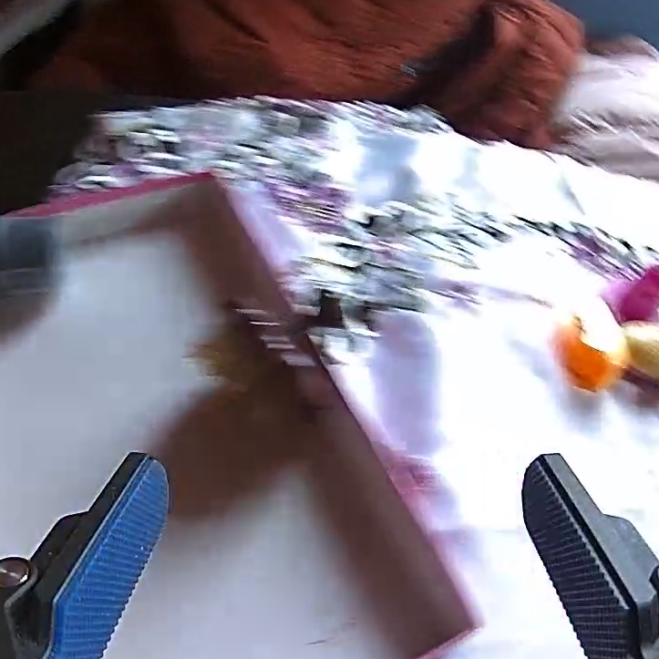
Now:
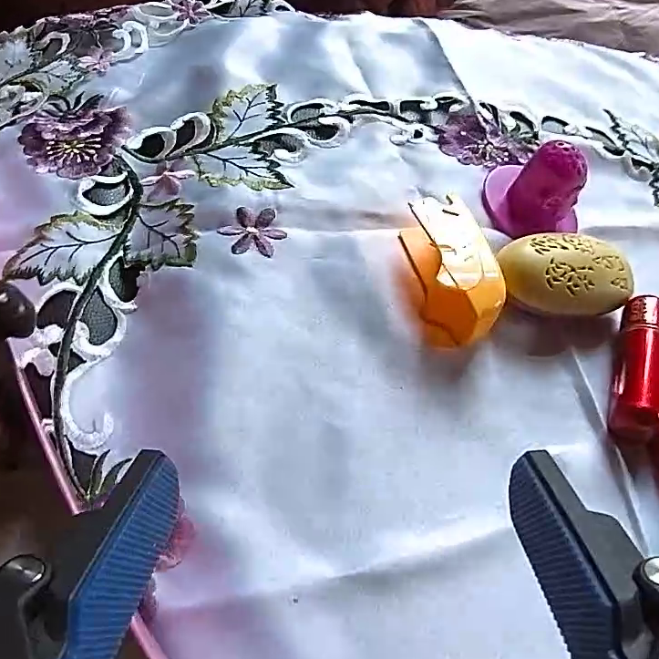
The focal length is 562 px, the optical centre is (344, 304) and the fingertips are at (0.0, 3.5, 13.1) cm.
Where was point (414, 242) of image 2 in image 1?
[564, 320]
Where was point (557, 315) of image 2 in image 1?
[652, 380]
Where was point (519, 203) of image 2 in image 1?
[629, 304]
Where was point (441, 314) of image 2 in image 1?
[582, 369]
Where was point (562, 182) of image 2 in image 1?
out of view
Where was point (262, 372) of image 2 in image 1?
[470, 389]
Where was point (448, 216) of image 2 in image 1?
[587, 306]
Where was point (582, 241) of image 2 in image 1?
out of view
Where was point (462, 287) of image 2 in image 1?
[598, 353]
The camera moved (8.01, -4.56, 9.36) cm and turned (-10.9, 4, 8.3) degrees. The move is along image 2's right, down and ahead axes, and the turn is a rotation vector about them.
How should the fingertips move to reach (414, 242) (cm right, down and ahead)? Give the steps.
In image 1: (564, 320)
Lens distortion: too large to triangulate
Estimated depth ≈ 25.6 cm
Right of the camera = (x - centre x) × depth / focal length = (414 - 344) × 25.6 / 562 = 3.2 cm
Down from the camera = (y - centre y) × depth / focal length = (242 - 304) × 25.6 / 562 = -2.8 cm
From the fingertips = (right, down, depth) - fingertips = (3.2, -2.8, 25.6) - (0.0, 3.5, 13.1) = (3.2, -6.3, 12.5) cm
Would the fingertips close on that exact spot? no
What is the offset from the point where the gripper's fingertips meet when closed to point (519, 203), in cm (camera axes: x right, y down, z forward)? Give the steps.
In image 1: (629, 304)
Lens distortion: too large to triangulate
Estimated depth ≈ 27.2 cm
Right of the camera ≈ 8.9 cm
Down from the camera ≈ -5.1 cm
From the fingertips = (right, down, depth) - fingertips = (8.9, -5.1, 27.2) - (0.0, 3.5, 13.1) = (8.9, -8.6, 14.1) cm
Would the fingertips close on that exact spot? no
